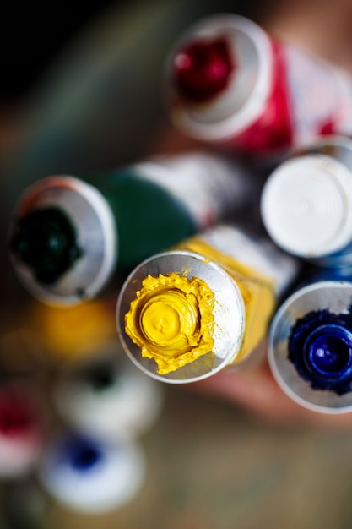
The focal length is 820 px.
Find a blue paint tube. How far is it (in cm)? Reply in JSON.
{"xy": [91, 472], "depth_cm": 25.2}
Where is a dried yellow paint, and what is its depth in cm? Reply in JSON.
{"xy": [172, 320], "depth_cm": 15.2}
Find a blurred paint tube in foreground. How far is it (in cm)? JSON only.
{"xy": [117, 220], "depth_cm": 19.4}
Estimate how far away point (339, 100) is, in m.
0.224
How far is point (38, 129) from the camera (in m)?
0.293
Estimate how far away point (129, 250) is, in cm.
19.8
